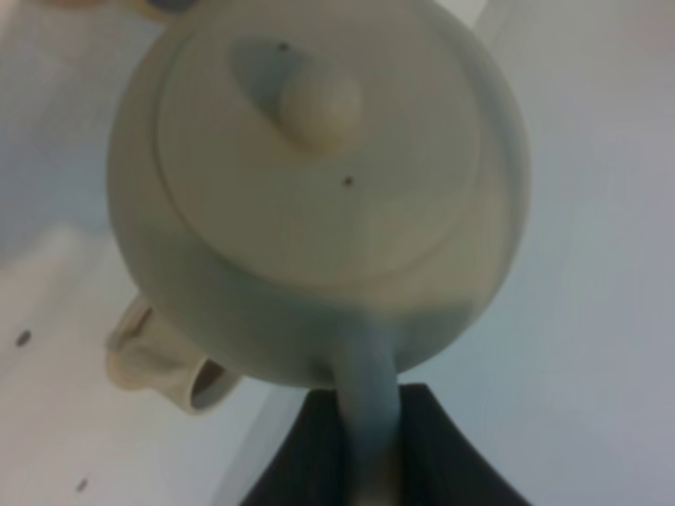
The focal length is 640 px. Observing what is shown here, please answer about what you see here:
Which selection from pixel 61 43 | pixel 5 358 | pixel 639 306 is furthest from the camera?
pixel 639 306

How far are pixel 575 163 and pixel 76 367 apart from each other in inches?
14.25

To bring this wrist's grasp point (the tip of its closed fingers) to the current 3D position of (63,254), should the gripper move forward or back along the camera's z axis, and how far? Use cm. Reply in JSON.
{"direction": "forward", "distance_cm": 13.1}

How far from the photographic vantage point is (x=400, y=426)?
0.103 meters

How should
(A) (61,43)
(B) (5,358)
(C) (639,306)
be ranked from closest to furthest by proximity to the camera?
(A) (61,43) → (B) (5,358) → (C) (639,306)

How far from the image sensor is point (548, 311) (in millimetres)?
477

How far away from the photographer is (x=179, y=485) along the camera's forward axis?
0.418 meters

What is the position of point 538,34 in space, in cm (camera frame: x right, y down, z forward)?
(14.7, -16.3, 47.9)

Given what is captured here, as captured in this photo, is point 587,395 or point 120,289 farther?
point 587,395

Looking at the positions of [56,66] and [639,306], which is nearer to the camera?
[56,66]

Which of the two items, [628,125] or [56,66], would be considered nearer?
[56,66]

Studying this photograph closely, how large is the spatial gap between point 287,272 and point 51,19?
129 millimetres

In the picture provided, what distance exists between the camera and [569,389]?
1.558 ft

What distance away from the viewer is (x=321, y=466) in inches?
3.47

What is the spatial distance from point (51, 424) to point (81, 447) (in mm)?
31

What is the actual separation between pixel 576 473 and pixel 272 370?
1.366 feet

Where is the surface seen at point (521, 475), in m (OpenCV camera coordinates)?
(0.137, 0.166, 0.487)

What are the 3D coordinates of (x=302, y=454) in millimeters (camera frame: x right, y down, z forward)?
(-5, 28, 91)

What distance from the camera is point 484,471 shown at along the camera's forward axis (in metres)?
0.086

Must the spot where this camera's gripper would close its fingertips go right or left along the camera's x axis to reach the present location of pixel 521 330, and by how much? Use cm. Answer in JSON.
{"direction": "right", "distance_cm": 13.4}

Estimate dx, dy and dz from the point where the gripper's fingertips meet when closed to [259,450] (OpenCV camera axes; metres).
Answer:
(-0.064, 0.123, 0.381)

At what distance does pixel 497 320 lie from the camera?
487 millimetres

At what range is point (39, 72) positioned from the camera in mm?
202

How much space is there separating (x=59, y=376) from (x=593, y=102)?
1.288ft

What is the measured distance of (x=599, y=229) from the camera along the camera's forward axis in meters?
0.467

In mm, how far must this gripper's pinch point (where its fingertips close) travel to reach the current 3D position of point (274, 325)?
22

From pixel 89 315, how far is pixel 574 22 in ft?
1.284
